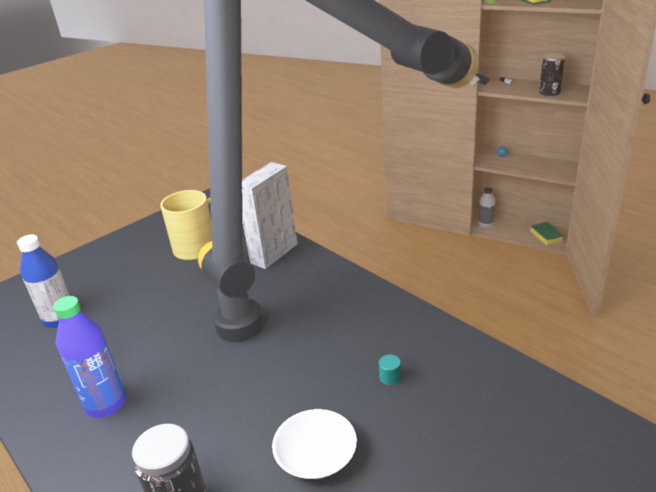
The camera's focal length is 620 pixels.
In camera coordinates, the cylinder at (389, 370) has a depth of 87.2 cm.
From the viewpoint of this photo, the bottle at (88, 360) is 82.9 cm away.
The box at (268, 215) has a depth from the camera of 112.1 cm.
The camera sees point (568, 189) at a depth of 227.1 cm.
Comparing point (388, 28) with the mug at (187, 223), the nearer to the camera is point (388, 28).
Going straight from point (257, 176) to the cylinder at (389, 370) covers 42.8 cm.
